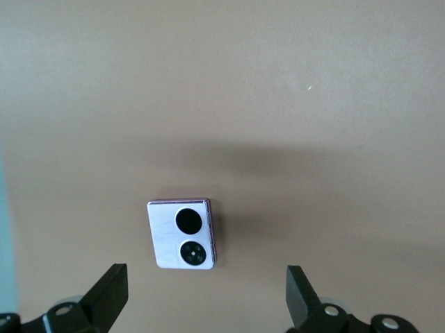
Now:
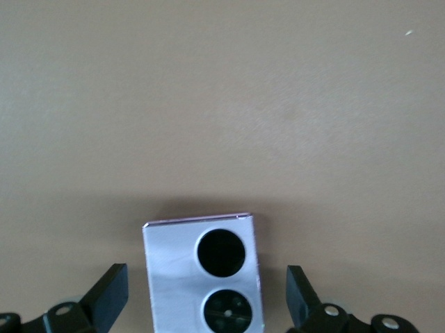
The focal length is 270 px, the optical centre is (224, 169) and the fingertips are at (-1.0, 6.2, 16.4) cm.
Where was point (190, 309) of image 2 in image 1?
[173, 249]
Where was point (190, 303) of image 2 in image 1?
[173, 246]
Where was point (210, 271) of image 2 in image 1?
[183, 230]
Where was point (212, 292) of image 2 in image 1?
[184, 241]
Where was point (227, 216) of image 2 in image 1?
[192, 201]
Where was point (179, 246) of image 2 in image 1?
[166, 216]
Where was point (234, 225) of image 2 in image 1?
[195, 207]
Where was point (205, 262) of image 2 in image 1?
[180, 225]
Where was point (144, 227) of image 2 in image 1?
[148, 204]
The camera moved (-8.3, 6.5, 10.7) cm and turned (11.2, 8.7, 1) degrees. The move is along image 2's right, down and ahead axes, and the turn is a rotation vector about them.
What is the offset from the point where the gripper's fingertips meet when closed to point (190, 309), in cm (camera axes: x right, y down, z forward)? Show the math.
In image 1: (173, 249)
Lens distortion: small
With the camera's turn undone = (173, 249) rotated by (-11.2, -8.7, -1) degrees = (124, 317)
Shift in x = 124 − 190 = -66 px
Pixels from centre = 124 − 224 = -100 px
Depth = (focal length × move right − pixels from centre × move ahead) ÷ shift = (270 × (-8.3) − (-100) × 10.7) ÷ (-66) = (-2241 − (-1070)) ÷ (-66) = -1171 ÷ (-66) = 17.7 cm
Right of the camera = (x − centre x) × depth ÷ focal length = (190 − 224) × 17.7 ÷ 270 = -2.2 cm
Down from the camera = (y − centre y) × depth ÷ focal length = (309 − 169) × 17.7 ÷ 270 = 9.2 cm
Offset = (right, down, depth) − fingertips = (-2.2, 9.2, 17.7) − (-1.0, 6.2, 16.4) = (-1.2, 3.0, 1.3) cm
Would closing now pinch that exact spot? no
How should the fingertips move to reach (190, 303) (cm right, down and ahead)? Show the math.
In image 1: (173, 246)
Lens distortion: small
With the camera's turn undone = (173, 246) rotated by (-11.2, -8.7, -1) degrees = (125, 314)
Shift in x = 125 − 190 = -65 px
Pixels from centre = 125 − 224 = -99 px
Depth = (focal length × move right − pixels from centre × move ahead) ÷ shift = (270 × (-8.3) − (-99) × 10.7) ÷ (-65) = (-2241 − (-1059.3)) ÷ (-65) = -1181.7 ÷ (-65) = 18.2 cm
Right of the camera = (x − centre x) × depth ÷ focal length = (190 − 224) × 18.2 ÷ 270 = -2.3 cm
Down from the camera = (y − centre y) × depth ÷ focal length = (303 − 169) × 18.2 ÷ 270 = 9.0 cm
Offset = (right, down, depth) − fingertips = (-2.3, 9.0, 18.2) − (-1.0, 6.2, 16.4) = (-1.3, 2.8, 1.8) cm
Would closing now pinch that exact spot? no
